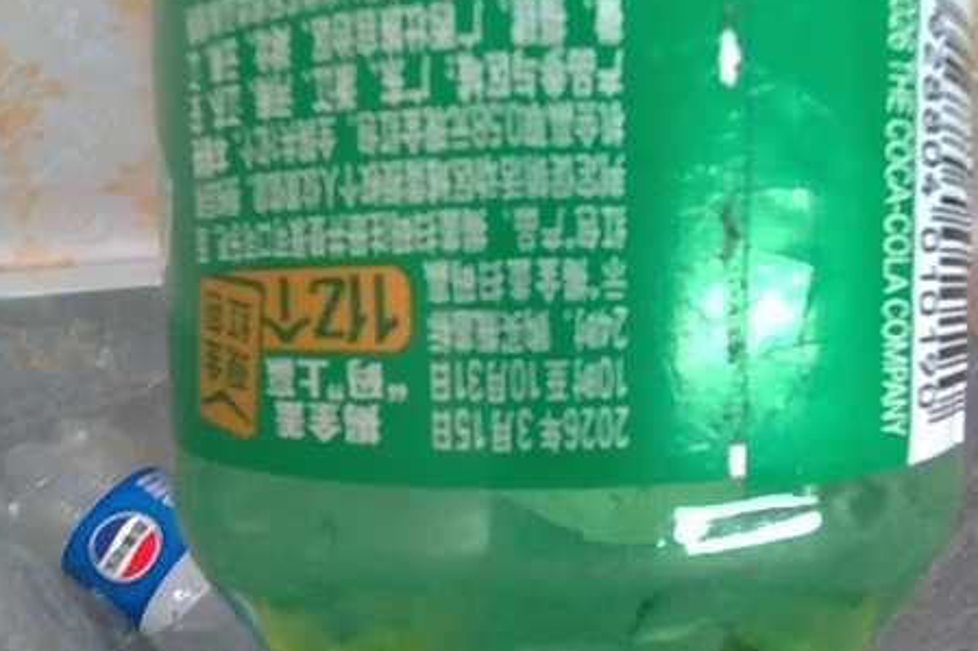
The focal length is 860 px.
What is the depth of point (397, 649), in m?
0.058
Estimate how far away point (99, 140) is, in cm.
46.2
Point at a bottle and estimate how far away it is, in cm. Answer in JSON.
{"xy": [567, 151], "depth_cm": 5.3}
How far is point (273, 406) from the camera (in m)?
0.060
